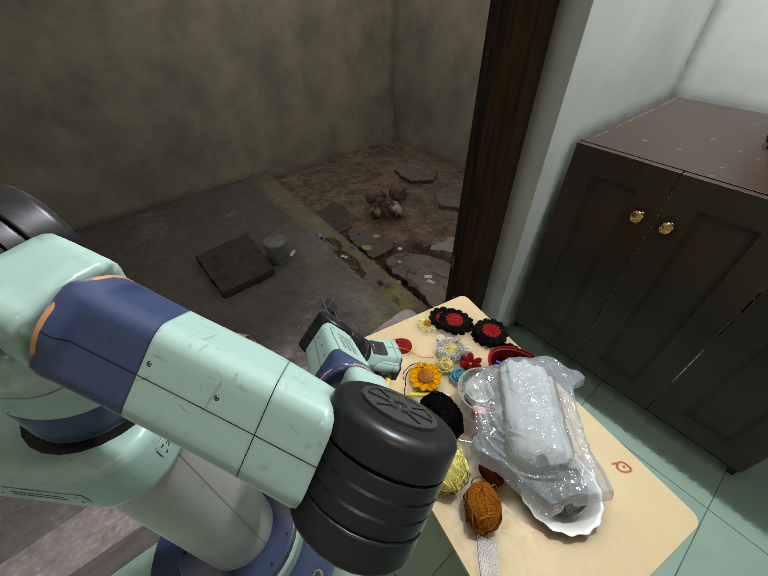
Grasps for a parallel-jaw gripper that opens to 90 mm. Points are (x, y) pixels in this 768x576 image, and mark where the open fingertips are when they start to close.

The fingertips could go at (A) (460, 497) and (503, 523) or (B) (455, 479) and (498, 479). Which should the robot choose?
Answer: A

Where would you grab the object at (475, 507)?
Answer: [[459, 504], [505, 507]]

